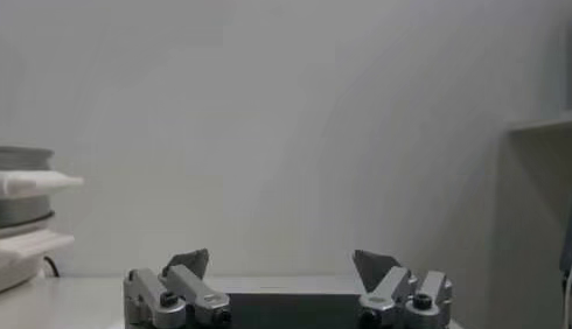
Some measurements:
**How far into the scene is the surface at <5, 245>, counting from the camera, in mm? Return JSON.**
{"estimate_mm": 310}

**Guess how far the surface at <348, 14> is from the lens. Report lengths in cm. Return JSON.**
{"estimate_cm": 74.3}

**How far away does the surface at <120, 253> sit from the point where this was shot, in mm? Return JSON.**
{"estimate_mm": 695}

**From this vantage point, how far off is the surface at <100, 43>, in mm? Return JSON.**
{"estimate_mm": 694}

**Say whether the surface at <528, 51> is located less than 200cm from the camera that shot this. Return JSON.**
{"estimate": true}

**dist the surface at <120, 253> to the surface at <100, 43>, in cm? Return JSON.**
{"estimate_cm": 39.4}

